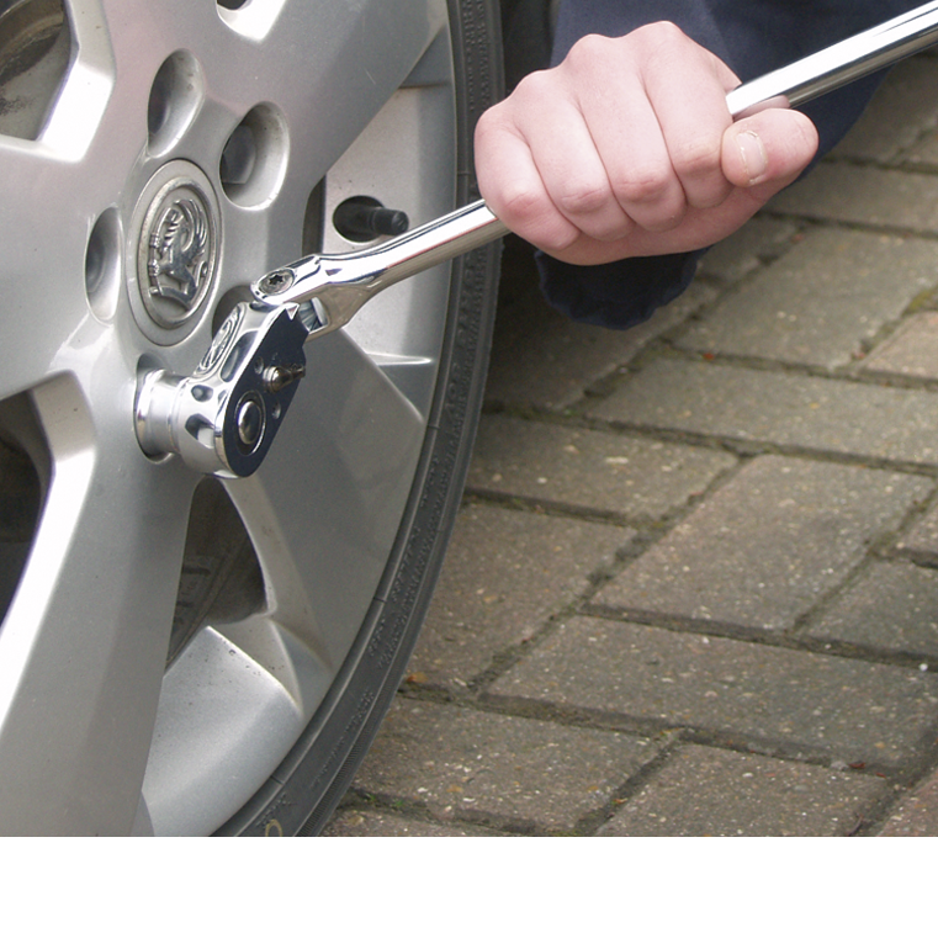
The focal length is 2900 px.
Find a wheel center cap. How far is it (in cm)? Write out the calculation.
Pixel: (174, 249)
Edges: (164, 339), (184, 162)
Size in the image = √((184 − 164)² + (339 − 162)²) = 178 px
Actual size ≈ 6.0 cm
Depth = focal length × actual size / size in the image = 2900 × 6.0 / 178 = 97.8 cm
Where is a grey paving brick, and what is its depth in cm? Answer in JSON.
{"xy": [741, 692], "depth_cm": 119.3}
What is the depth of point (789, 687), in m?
1.20
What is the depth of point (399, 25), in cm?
109.0
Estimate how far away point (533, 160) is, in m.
0.94
